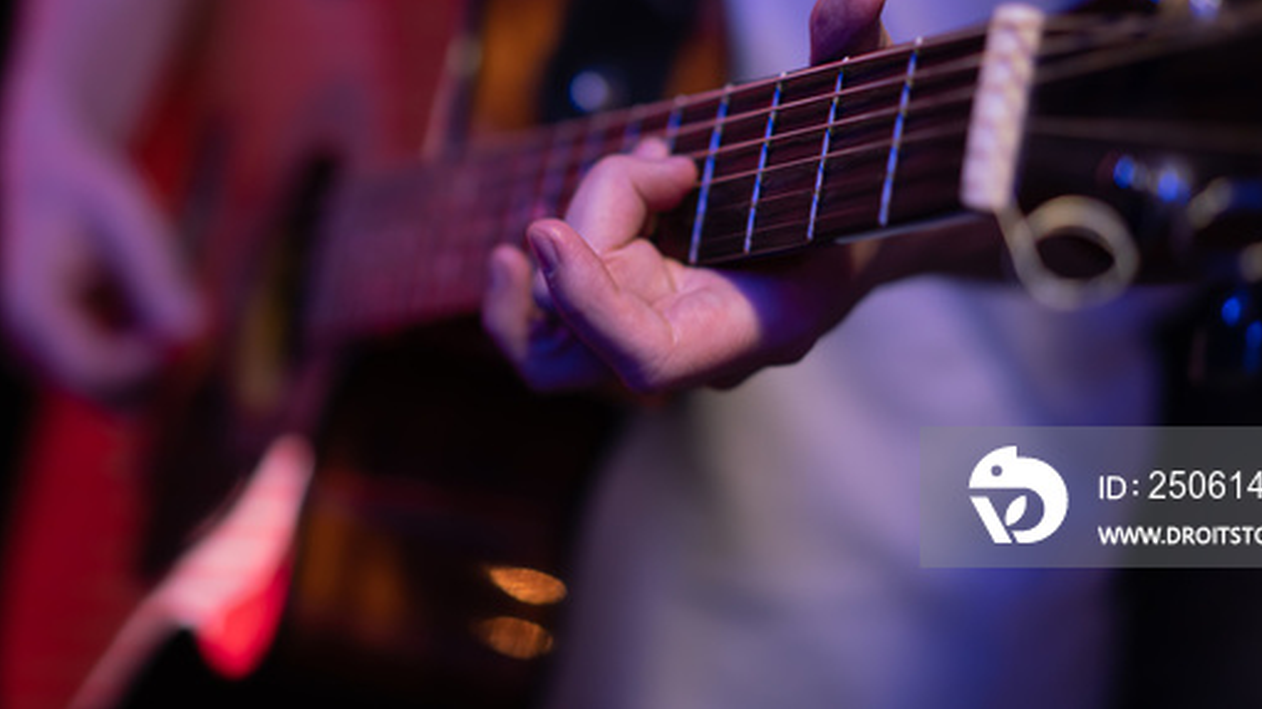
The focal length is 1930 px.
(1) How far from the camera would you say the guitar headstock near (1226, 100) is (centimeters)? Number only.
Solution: 39.7
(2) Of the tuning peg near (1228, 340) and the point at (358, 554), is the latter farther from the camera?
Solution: yes
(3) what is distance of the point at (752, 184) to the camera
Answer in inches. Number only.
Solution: 16.4
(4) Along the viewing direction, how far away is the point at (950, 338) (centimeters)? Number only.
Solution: 53.4
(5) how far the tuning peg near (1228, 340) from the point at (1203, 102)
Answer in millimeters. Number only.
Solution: 54
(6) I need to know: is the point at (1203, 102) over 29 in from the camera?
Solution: no
